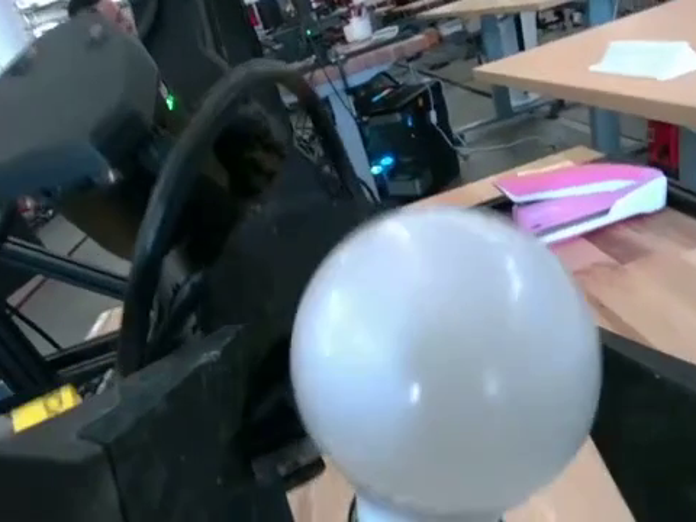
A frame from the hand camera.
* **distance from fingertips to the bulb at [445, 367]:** 0.034 m
